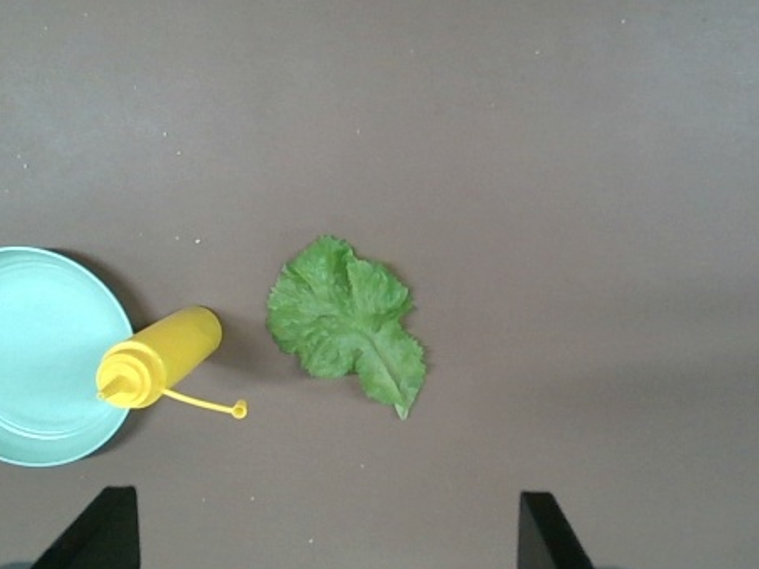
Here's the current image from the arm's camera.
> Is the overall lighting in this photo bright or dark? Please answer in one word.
Bright
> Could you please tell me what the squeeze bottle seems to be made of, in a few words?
Soft, opaque plastic
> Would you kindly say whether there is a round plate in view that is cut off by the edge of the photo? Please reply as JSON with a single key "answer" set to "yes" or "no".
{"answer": "yes"}
> Before I do anything, I need to know how wide the leaf at pixel (346, 323) is. Measure in cm.
14.2
